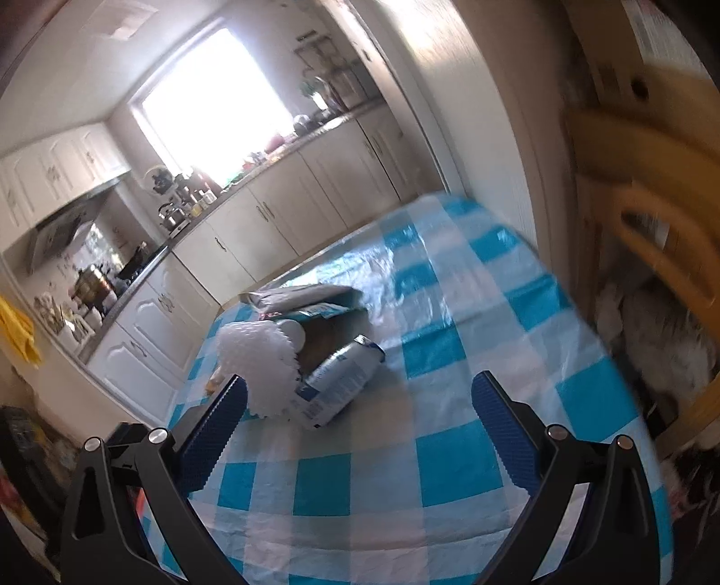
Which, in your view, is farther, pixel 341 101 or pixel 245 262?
pixel 245 262

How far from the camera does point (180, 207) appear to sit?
1.876 metres

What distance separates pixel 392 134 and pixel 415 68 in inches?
54.51

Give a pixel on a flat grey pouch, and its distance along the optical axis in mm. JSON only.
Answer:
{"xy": [297, 297], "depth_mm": 329}

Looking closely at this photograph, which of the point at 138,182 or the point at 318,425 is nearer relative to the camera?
the point at 318,425

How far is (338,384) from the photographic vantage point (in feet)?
0.736

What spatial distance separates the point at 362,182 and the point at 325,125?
17.37 inches

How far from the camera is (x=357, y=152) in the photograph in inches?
60.84

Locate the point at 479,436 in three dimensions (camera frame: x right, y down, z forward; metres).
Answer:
(0.081, 0.095, 0.163)

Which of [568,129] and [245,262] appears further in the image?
[245,262]

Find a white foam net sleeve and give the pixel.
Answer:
(266, 360)

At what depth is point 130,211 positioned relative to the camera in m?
1.667

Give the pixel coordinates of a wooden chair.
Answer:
(653,252)

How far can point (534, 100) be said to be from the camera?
0.556ft

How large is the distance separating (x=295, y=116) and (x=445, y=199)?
193.6cm

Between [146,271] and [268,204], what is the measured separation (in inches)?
38.25

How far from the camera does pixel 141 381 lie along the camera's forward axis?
1.129 meters

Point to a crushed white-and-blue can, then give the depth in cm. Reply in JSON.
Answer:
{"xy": [342, 383], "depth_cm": 22.6}

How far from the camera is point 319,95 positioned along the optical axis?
166.1 centimetres

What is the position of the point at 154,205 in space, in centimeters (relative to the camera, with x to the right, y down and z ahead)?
(-184.4, -82.8, 185.0)

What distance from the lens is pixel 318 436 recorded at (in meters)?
0.228
